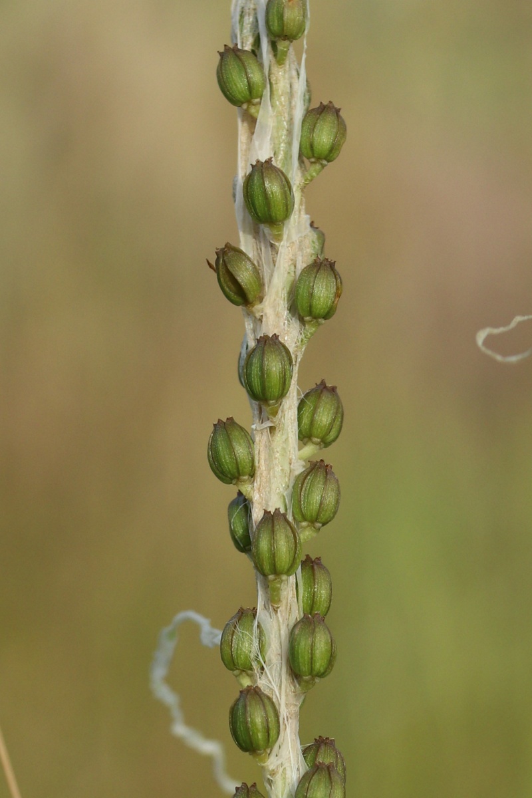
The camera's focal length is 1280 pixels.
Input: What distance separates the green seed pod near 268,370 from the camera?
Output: 3 inches
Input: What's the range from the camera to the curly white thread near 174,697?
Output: 4 inches
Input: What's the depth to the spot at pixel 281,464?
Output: 3 inches
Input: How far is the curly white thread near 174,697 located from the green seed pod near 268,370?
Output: 1 inch
